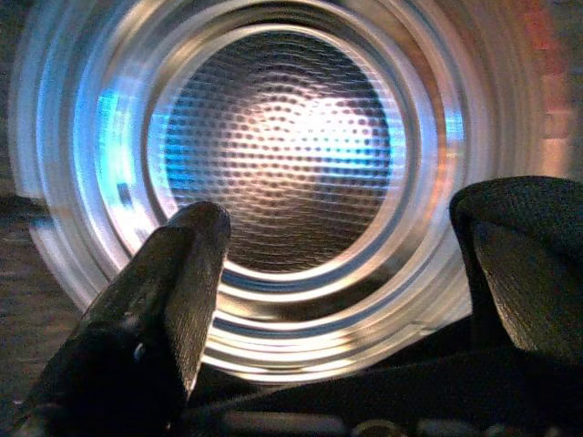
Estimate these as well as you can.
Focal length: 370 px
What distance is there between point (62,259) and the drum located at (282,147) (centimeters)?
31 cm
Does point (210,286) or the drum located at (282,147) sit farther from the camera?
the drum located at (282,147)
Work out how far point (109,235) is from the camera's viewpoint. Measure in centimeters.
47 cm
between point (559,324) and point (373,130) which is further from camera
point (373,130)
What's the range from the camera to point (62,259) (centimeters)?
45 cm
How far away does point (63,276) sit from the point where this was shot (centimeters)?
45 cm
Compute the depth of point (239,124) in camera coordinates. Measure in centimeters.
47 cm
